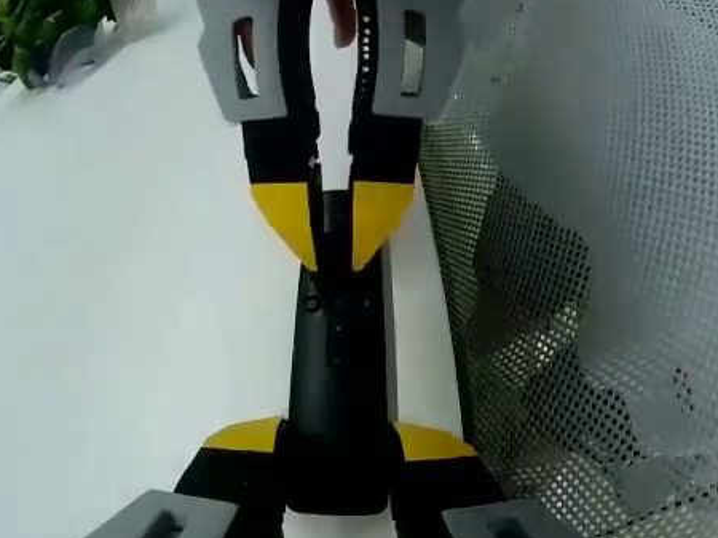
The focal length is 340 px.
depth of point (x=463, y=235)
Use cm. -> 18.9 centimetres
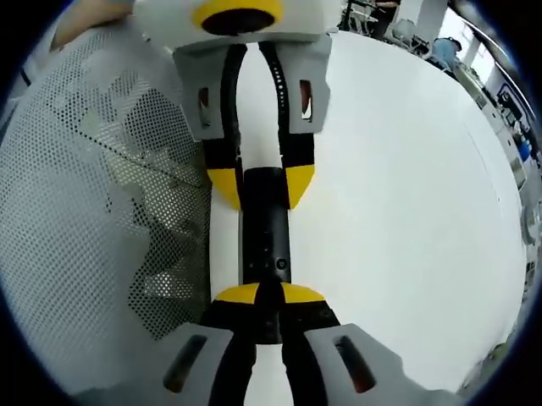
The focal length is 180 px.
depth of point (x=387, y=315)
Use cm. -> 11.4 centimetres
